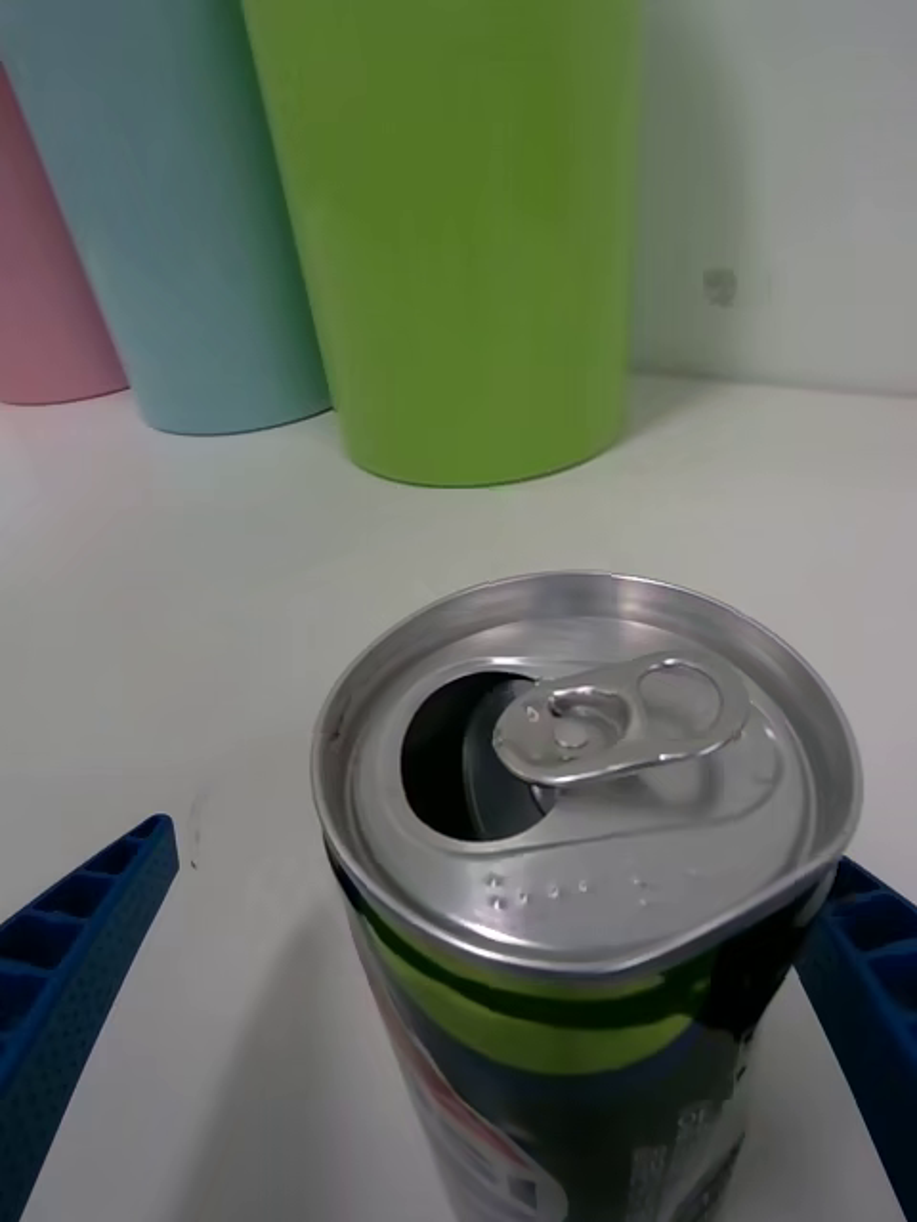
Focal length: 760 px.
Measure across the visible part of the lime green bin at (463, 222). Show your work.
True size ≈ 14.2 cm
Edge pixels: (297, 242), (631, 242)
Apparent size = 631 - 297 = 334 px
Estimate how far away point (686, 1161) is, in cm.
8.6
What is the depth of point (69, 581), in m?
0.313
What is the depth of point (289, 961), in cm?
16.6
